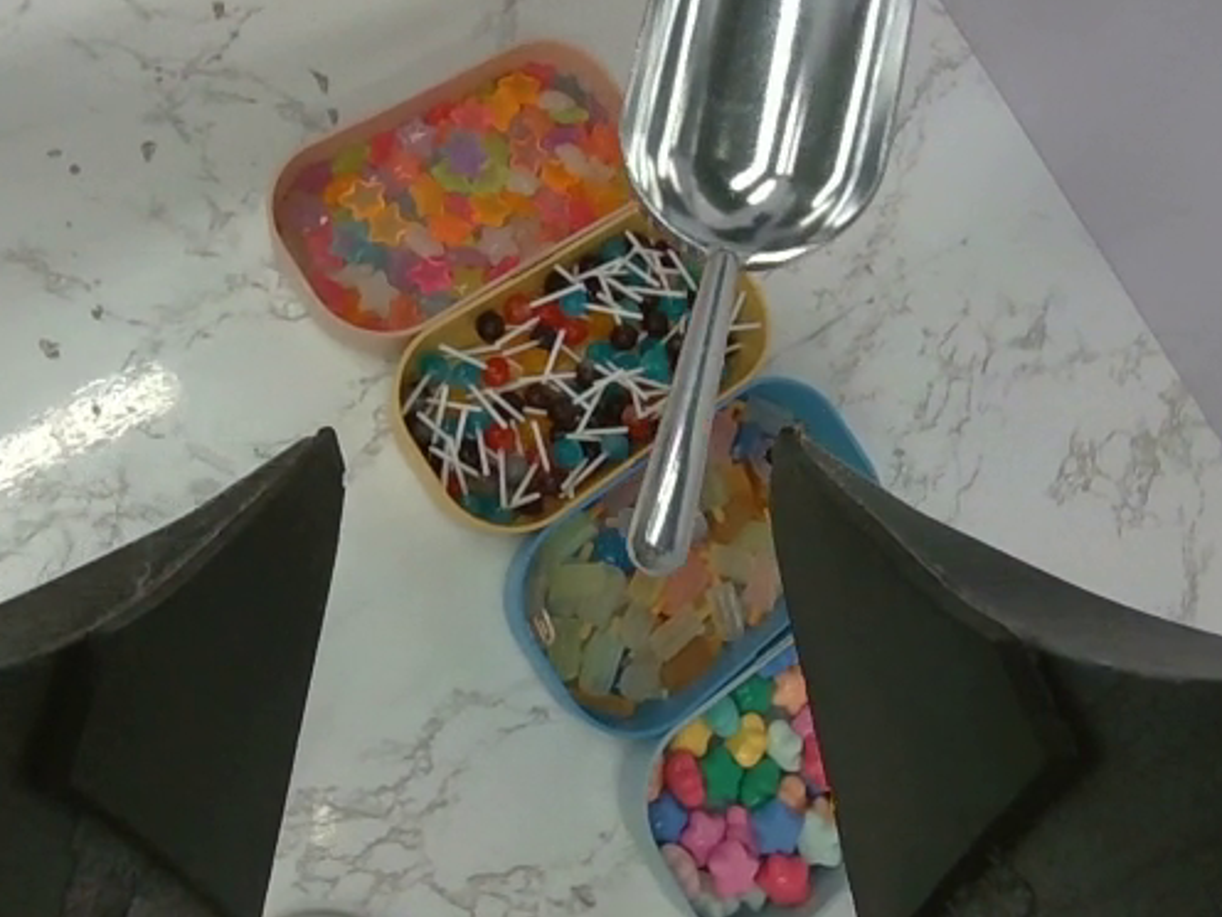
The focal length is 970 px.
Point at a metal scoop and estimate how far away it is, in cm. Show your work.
Pixel: (779, 11)
Endpoints: (631, 180), (845, 226)
Size in the image = √((845 - 631)² + (226 - 180)²) = 219 px
Actual size ≈ 4.8 cm
Depth = focal length · actual size / size in the image = 970 · 4.8 / 219 = 21.3 cm
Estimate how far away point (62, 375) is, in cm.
42.3
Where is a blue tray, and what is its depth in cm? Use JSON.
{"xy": [797, 398], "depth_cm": 48.3}
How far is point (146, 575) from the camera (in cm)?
9.1
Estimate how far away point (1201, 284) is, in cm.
56.5
